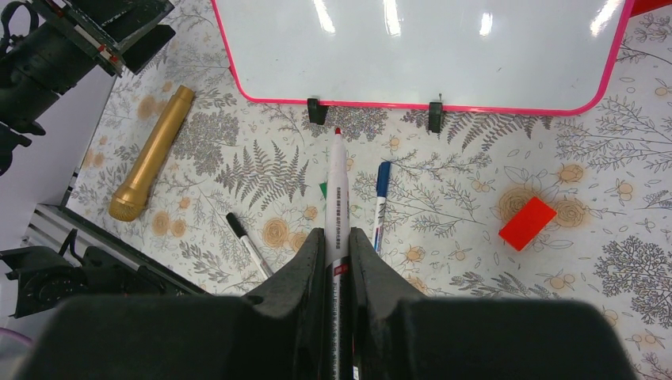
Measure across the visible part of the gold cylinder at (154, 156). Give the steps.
Real span: about 23.2 cm
Opposite edges: (118, 219), (193, 92)
Span in the image = sqrt((193 - 118)^2 + (219 - 92)^2) = 147 px
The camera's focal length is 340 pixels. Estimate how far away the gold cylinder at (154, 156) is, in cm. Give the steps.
Distance from the camera = focal length * real span / span in the image = 340 * 23.2 / 147 = 53.7 cm
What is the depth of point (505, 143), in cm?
36.2
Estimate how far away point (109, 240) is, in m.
0.575
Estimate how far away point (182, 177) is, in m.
0.539
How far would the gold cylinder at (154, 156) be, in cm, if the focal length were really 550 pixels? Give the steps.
Distance from the camera = focal length * real span / span in the image = 550 * 23.2 / 147 = 86.8 cm
